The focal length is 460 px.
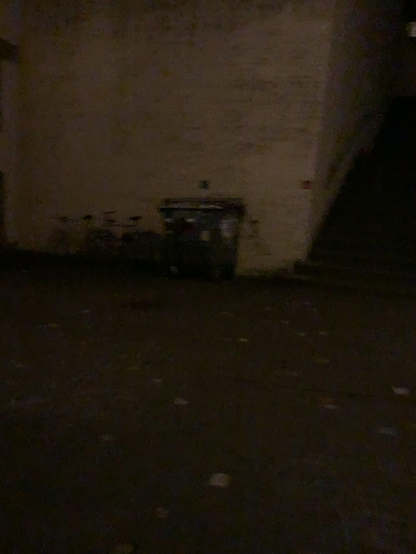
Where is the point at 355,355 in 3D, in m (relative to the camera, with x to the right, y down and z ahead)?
(1.37, 0.78, 4.26)

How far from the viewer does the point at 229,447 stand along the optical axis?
2.61 metres

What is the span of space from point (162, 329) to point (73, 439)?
2.29 meters

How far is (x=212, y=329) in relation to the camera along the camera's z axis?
4914mm

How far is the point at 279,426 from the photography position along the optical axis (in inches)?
115

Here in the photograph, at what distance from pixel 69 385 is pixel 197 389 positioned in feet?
3.10

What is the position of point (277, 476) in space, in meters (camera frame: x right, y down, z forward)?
(0.36, 1.05, 2.35)

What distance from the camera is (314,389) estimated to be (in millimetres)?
3537

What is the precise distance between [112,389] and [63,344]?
1141mm

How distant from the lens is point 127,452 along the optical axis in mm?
2506

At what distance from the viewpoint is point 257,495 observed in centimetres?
218

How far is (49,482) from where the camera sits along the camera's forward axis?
2.21 meters

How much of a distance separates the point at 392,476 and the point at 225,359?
6.28ft

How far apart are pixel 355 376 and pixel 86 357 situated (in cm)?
228

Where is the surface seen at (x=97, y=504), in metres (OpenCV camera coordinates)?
(-0.49, 1.05, 2.06)

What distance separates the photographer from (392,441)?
2770 mm

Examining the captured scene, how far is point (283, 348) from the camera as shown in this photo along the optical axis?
14.5 feet

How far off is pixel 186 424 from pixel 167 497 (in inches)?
29.5
